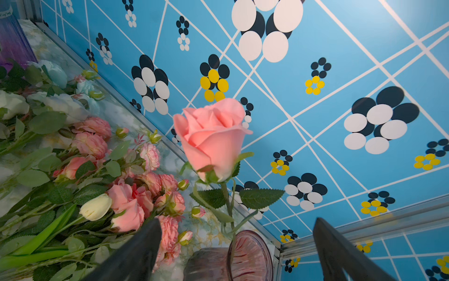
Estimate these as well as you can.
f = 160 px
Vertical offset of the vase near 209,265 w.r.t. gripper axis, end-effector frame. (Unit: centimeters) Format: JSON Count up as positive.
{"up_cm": -27.3}

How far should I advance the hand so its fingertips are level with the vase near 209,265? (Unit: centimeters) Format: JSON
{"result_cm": 11.4}

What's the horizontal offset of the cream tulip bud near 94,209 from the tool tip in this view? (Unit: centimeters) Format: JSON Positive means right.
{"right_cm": -25.4}

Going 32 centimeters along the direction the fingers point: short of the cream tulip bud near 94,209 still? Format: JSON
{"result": false}

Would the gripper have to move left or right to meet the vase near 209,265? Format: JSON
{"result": "left"}

